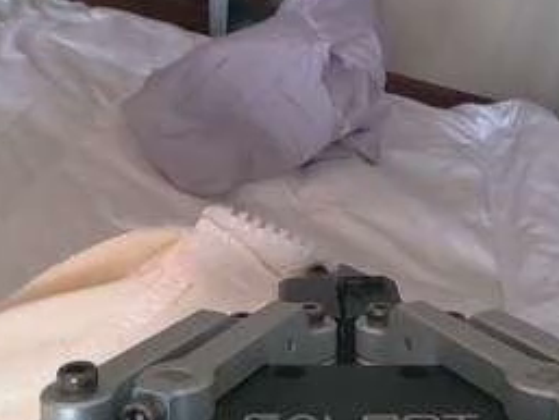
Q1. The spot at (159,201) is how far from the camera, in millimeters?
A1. About 1008 mm

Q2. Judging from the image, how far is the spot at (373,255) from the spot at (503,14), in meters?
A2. About 2.69 m

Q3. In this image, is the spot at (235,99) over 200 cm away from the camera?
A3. No

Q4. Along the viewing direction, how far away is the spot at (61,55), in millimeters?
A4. About 1328 mm

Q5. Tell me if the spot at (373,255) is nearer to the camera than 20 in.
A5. No

